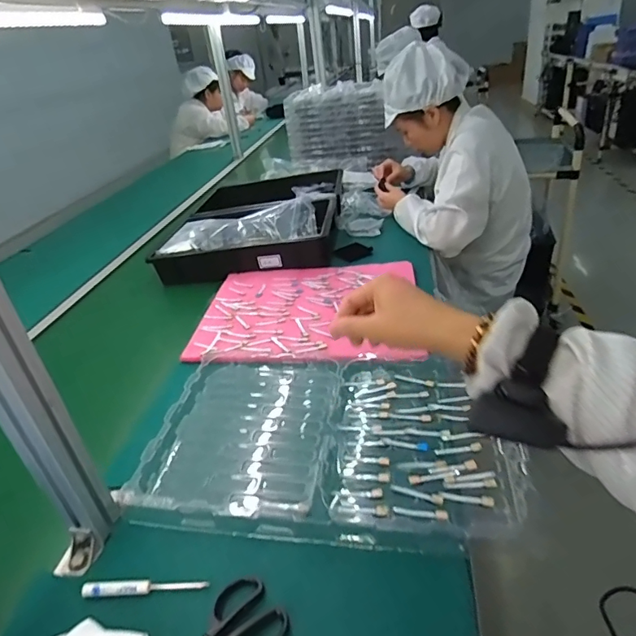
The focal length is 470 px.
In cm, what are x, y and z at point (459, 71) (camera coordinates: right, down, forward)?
(36.3, -63.2, 120.3)

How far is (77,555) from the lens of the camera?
52.5 cm

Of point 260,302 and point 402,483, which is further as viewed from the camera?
point 260,302

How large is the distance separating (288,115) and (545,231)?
44.57 inches

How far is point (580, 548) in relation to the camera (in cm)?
73.6

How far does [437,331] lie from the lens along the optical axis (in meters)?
0.411

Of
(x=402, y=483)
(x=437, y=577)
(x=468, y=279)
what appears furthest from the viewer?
(x=468, y=279)

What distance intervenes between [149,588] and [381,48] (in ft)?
8.521

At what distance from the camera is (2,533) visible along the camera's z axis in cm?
82.9

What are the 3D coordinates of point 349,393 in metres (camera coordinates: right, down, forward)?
(0.046, 0.111, 0.695)

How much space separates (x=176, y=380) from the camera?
0.797 meters

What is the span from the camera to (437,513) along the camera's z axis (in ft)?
1.716

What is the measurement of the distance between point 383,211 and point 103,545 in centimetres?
107.2

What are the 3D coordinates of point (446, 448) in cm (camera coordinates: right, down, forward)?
(16.5, 16.8, 60.4)

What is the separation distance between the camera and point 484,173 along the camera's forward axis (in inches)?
45.01

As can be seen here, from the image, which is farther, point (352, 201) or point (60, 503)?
point (352, 201)

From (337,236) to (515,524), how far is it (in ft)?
2.964

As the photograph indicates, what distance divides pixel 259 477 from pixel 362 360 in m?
0.242

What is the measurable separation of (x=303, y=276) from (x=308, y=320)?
0.197m

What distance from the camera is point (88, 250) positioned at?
5.297 ft

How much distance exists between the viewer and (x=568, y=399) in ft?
1.185

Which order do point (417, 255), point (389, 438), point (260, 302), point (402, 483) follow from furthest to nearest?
1. point (417, 255)
2. point (260, 302)
3. point (389, 438)
4. point (402, 483)

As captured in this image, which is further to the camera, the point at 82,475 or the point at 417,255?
the point at 417,255
